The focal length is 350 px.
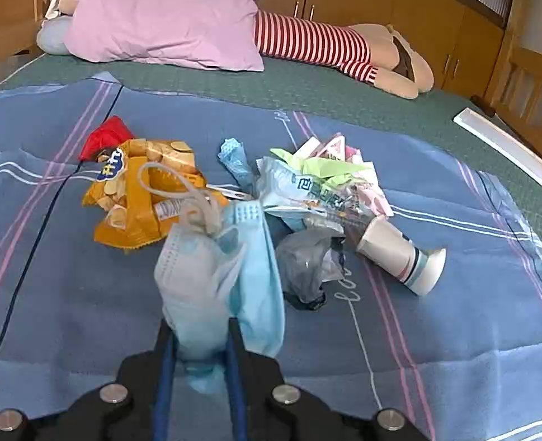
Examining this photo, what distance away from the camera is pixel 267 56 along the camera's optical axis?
965 mm

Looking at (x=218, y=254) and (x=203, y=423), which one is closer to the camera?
(x=218, y=254)

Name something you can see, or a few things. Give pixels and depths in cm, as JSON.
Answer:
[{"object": "orange snack bag", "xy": [138, 197], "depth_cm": 23.8}, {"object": "grey plastic bag", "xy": [306, 264], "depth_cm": 27.1}, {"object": "striped plush doll", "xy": [323, 46], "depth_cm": 97.4}, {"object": "pink pillow", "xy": [166, 18], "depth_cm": 71.4}, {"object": "blue face mask", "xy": [217, 275], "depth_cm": 12.0}, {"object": "paper cup", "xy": [401, 256], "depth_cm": 30.4}]

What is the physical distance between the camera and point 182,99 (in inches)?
22.11

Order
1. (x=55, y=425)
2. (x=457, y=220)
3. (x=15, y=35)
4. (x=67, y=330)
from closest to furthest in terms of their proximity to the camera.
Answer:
(x=55, y=425), (x=67, y=330), (x=457, y=220), (x=15, y=35)

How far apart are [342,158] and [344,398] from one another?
0.276 meters

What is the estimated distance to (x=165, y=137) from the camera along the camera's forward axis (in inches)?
17.47

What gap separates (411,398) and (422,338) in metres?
0.066

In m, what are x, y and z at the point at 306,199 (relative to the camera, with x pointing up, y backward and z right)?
(0.020, -0.324, 0.034)

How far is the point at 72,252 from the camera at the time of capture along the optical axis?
25.9cm

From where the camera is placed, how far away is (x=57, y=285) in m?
0.230

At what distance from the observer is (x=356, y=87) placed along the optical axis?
3.016 ft

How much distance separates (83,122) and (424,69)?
1.120 metres

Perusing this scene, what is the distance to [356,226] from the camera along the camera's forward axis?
0.318 meters

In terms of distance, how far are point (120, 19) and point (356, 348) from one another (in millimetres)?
829

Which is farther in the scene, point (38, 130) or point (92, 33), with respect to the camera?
point (92, 33)

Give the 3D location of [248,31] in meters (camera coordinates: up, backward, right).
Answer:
(0.519, -0.842, -0.037)

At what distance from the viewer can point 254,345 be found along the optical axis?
0.430 ft
